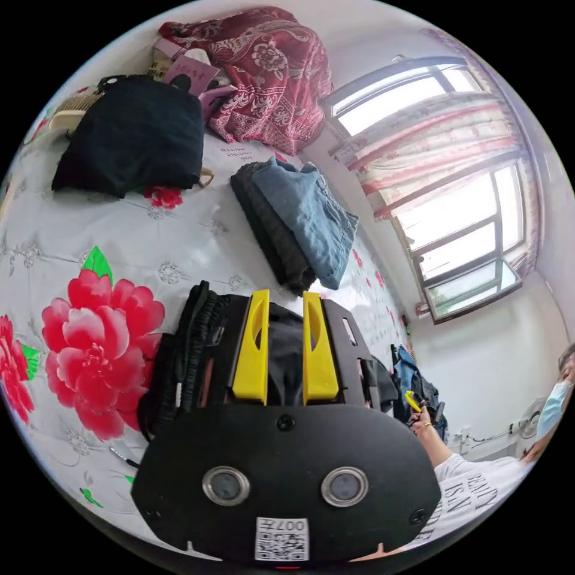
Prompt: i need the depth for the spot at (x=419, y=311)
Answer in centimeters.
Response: 199.7 centimeters

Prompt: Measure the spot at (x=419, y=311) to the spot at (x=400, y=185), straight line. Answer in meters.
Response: 1.748 meters

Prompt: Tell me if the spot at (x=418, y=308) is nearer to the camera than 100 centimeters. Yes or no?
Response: no

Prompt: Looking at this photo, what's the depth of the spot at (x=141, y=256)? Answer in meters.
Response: 0.183 meters

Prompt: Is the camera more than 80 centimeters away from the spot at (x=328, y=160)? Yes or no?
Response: yes

